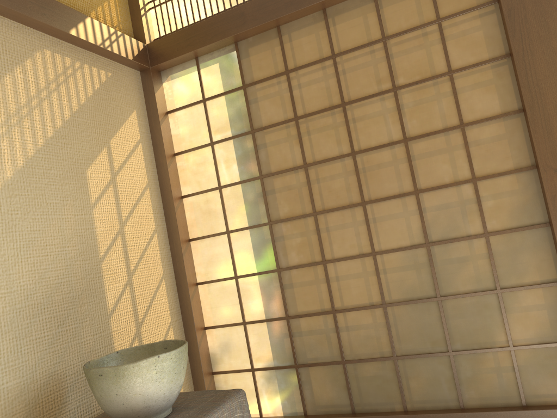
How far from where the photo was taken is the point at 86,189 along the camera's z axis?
7.22ft

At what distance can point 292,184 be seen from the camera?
250cm

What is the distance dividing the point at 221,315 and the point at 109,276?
0.70 metres

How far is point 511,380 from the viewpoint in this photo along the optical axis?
2101 millimetres

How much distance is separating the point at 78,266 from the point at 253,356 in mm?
1045

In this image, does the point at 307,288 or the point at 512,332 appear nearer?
the point at 512,332

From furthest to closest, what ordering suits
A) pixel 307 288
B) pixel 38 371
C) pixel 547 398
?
pixel 307 288
pixel 547 398
pixel 38 371

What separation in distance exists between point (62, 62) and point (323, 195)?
4.52 feet

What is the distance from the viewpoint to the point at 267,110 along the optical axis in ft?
8.37

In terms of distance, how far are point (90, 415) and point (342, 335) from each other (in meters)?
1.18

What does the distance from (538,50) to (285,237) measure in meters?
1.41

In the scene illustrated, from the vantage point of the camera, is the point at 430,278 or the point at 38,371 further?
the point at 430,278

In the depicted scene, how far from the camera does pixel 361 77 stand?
2.36 metres

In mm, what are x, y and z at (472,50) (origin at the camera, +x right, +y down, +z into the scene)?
(871, -708, 2160)

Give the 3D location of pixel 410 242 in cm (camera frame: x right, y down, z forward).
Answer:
(62, 16, 227)

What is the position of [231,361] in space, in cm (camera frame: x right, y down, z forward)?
(-26, 83, 264)

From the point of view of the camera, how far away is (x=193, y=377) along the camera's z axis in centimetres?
262

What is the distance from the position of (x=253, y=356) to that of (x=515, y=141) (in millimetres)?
1661

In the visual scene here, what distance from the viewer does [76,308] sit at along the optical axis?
6.59 feet

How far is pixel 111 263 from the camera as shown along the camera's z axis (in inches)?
88.4

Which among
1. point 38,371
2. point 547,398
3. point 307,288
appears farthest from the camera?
point 307,288

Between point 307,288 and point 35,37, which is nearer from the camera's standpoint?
point 35,37

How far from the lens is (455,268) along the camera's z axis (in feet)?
7.19
